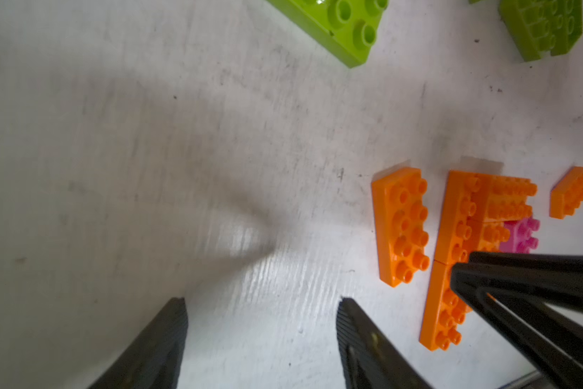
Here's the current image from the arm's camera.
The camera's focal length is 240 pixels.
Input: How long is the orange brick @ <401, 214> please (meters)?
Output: 0.066
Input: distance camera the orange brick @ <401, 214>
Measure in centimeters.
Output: 13.8
